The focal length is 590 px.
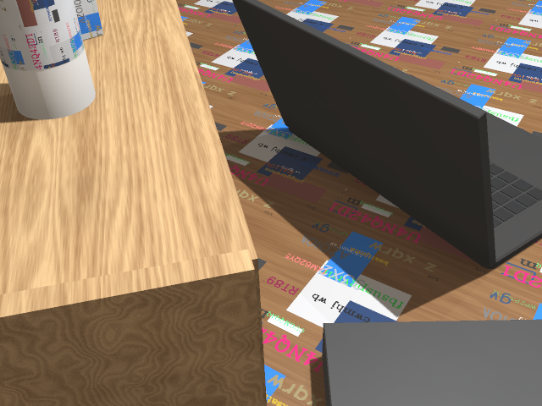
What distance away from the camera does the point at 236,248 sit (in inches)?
12.79

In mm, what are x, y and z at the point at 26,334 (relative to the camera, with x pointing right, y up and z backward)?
(-125, -67, -301)

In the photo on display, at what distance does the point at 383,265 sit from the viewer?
58.2 centimetres

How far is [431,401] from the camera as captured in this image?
0.416m

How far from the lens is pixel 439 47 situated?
961 millimetres

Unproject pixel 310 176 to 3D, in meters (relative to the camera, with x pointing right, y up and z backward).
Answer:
(0.046, 0.031, -0.700)

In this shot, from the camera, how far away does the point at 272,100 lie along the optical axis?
2.770 feet

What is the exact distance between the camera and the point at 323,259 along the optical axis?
1.938 ft

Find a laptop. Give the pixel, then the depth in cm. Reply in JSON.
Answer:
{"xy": [421, 142], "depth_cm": 50.6}

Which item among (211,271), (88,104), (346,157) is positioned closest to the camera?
(211,271)

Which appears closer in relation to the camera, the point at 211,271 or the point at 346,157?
the point at 211,271

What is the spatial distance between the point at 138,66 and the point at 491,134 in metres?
0.451

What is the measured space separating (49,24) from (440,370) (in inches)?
14.53

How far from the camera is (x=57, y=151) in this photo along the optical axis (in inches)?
15.96

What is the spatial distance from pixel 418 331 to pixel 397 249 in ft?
0.476

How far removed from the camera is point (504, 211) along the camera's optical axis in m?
0.619

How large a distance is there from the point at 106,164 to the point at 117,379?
0.456ft
